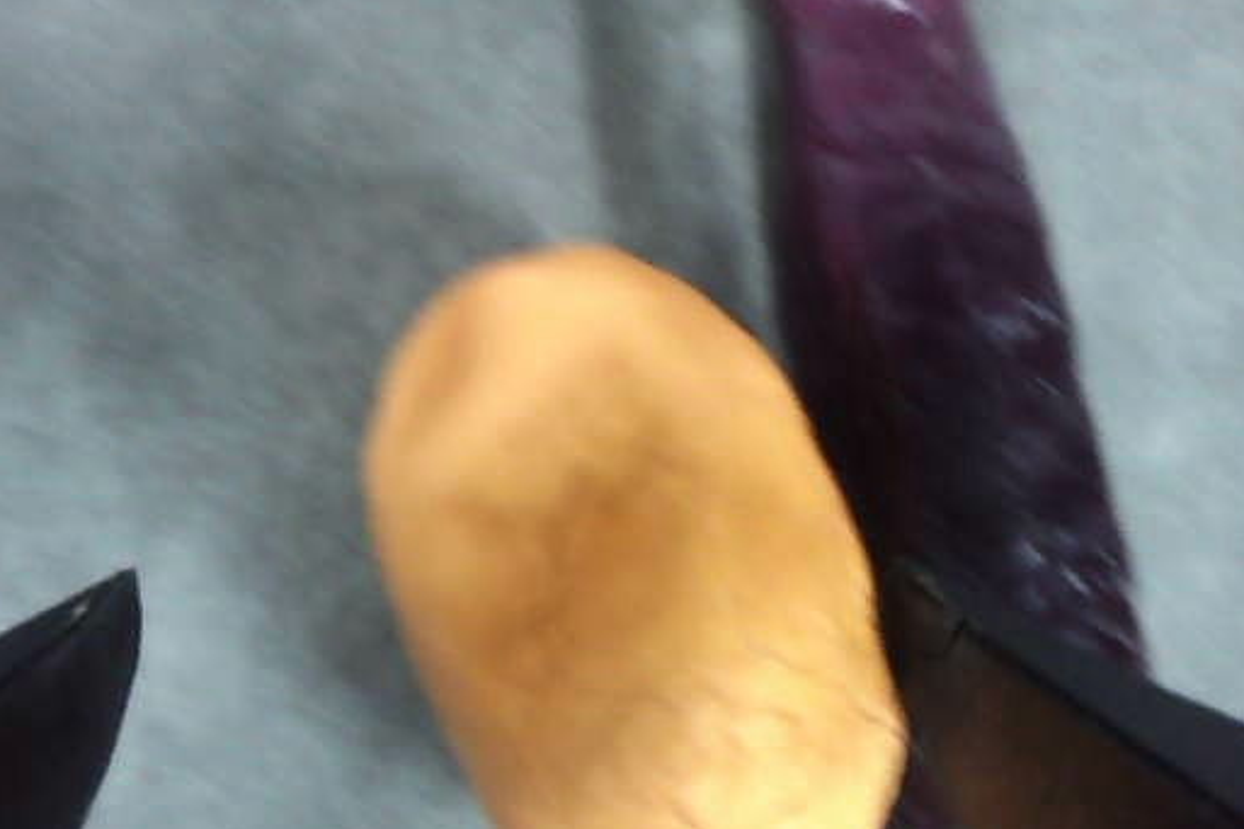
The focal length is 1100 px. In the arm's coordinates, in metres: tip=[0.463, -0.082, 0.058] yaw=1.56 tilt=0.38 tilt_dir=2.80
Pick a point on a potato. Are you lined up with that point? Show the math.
Potato: pixel (631, 595)
Spot straight below the gripper: (514, 602)
Error right in the picture ~ 0.012 m
Error up in the picture ~ 0.002 m
Picture right, in the arm's axes = (cos(yaw), sin(yaw)) = (cos(1.56), sin(1.56)) = (0.011, 1.000)
Picture up, in the arm's axes = (-sin(yaw), cos(yaw)) = (-1.000, 0.011)
Move = error right * picture right + error up * picture up = 0.012 * (0.011, 1.000) + 0.002 * (-1.000, 0.011) = (-0.002, 0.012) m
Goal = tip + move = (0.463, -0.082) + (-0.002, 0.012) = (0.461, -0.070) m
Length of the move = sqrt((-0.002)**2 + 0.012**2) = 0.012 m
Lined up (within 0.02 m)? 0.012 < 0.02, so yes
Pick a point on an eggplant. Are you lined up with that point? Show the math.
Eggplant: pixel (949, 282)
Spot straight below the gripper: (514, 602)
Error right in the picture ~ 0.060 m
Error up in the picture ~ 0.040 m
Picture right, in the arm's axes = (cos(yaw), sin(yaw)) = (cos(1.56), sin(1.56)) = (0.011, 1.000)
Picture up, in the arm's axes = (-sin(yaw), cos(yaw)) = (-1.000, 0.011)
Move = error right * picture right + error up * picture up = 0.060 * (0.011, 1.000) + 0.040 * (-1.000, 0.011) = (-0.039, 0.060) m
Goal = tip + move = (0.463, -0.082) + (-0.039, 0.060) = (0.424, -0.022) m
Length of the move = sqrt((-0.039)**2 + 0.060**2) = 0.072 m
Lined up (within 0.02 m)? 0.072 >= 0.02, so no
